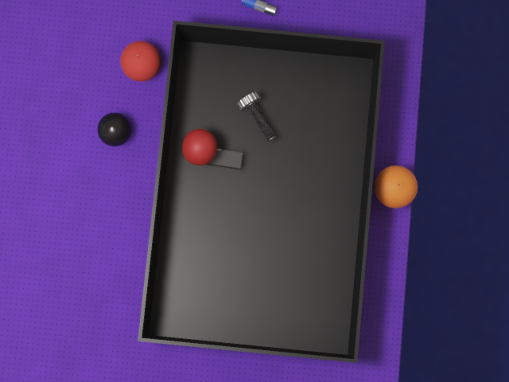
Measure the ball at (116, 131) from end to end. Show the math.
Actual size: about 6.4 cm
Edge pixels: (102, 117), (126, 141)
Size in pixels = sqrt((126 - 102)^2 + (141 - 117)^2) = 34 px
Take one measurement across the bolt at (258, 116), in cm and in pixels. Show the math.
Actual size: about 9.7 cm
Edge pixels: (246, 96), (272, 139)
Size in pixels = sqrt((272 - 246)^2 + (139 - 96)^2) = 50 px
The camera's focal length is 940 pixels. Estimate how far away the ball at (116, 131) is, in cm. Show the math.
Distance from the camera = focal length * actual size / size in pixels = 940 * 6.4 / 34 = 176.9 cm
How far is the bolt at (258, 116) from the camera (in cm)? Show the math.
Distance from the camera = focal length * actual size / size in pixels = 940 * 9.7 / 50 = 182.4 cm
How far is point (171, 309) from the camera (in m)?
1.822
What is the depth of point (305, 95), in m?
1.868
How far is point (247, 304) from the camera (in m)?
1.824
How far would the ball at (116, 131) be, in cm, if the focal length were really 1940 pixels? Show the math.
Distance from the camera = focal length * actual size / size in pixels = 1940 * 6.4 / 34 = 365.2 cm
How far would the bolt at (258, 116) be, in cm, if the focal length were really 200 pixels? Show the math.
Distance from the camera = focal length * actual size / size in pixels = 200 * 9.7 / 50 = 38.8 cm
